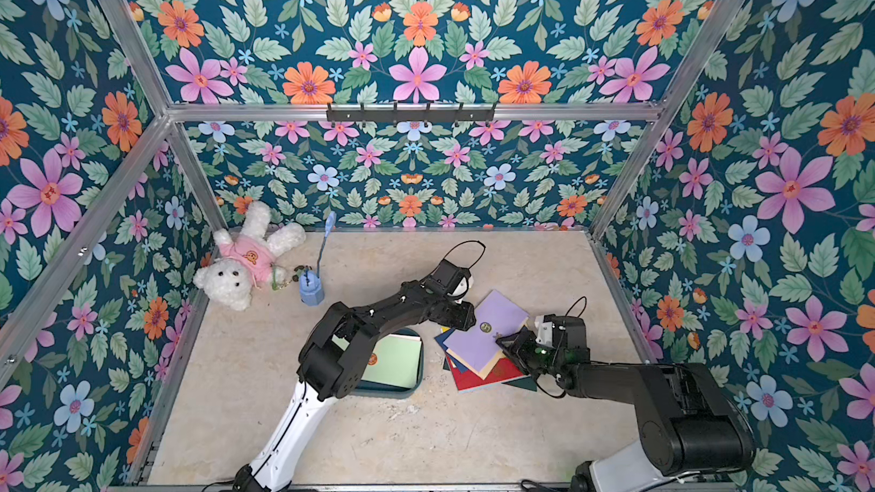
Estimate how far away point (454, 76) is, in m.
0.892
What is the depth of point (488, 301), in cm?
104.4
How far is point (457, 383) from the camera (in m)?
0.910
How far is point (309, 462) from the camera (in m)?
0.815
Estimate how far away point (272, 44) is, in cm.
84.0
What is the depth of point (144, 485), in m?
0.803
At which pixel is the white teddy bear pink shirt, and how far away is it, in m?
(240, 264), 1.019 m
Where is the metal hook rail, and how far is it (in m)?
(426, 115), 0.939 m
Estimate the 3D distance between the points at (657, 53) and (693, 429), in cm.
80.0
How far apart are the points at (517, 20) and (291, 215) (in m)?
0.781
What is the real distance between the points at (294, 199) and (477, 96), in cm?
58.6
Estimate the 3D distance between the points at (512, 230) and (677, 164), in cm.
45.0
